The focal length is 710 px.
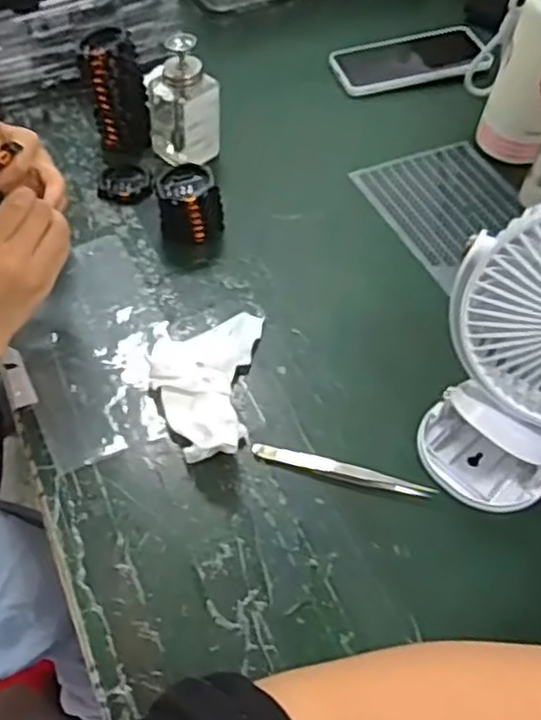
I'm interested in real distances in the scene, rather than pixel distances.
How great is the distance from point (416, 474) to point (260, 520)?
0.391 feet

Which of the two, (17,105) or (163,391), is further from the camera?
(17,105)

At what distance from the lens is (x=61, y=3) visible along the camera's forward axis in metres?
0.740

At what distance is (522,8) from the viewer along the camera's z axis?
0.684m

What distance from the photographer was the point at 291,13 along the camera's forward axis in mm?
965

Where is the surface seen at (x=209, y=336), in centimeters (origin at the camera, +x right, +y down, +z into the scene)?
(-5.3, -1.9, 59.0)

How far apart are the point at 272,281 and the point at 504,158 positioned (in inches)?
11.33

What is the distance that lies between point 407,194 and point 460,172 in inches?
2.47

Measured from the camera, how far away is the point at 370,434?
54.5cm

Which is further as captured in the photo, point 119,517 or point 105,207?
point 105,207

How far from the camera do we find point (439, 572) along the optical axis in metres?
0.482

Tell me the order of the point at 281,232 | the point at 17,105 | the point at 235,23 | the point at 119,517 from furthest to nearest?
1. the point at 235,23
2. the point at 17,105
3. the point at 281,232
4. the point at 119,517

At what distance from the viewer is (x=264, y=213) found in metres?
0.703

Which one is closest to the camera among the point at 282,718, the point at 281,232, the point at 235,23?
the point at 282,718

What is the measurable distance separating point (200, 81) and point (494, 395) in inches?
16.17

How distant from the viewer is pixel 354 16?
955mm

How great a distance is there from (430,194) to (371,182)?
58mm

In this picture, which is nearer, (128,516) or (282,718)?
(282,718)

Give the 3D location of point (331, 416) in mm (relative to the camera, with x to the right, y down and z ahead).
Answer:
(45, 45, 555)

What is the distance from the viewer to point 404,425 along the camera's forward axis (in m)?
0.547

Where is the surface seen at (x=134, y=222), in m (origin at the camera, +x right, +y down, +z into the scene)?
(-0.134, -0.133, 0.681)

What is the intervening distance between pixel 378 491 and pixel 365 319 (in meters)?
0.163

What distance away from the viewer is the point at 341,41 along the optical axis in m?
0.918
